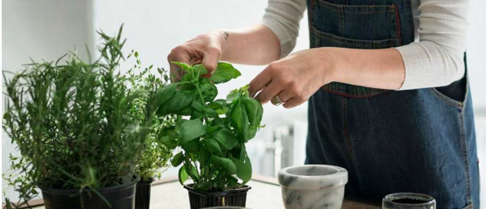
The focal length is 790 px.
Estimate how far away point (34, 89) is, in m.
1.12
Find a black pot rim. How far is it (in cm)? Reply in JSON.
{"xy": [98, 190], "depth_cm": 111.2}
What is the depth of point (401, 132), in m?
1.71
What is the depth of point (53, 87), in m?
1.13
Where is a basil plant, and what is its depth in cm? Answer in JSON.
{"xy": [210, 127], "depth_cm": 124.1}
